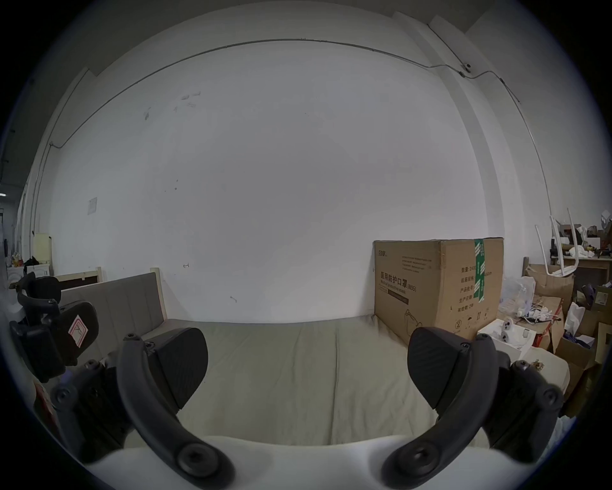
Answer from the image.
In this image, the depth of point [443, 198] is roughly 115cm.
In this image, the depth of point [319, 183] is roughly 110cm.
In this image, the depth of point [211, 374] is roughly 53cm.
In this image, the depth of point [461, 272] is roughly 53cm.
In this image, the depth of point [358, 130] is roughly 111cm.
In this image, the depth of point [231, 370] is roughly 58cm.
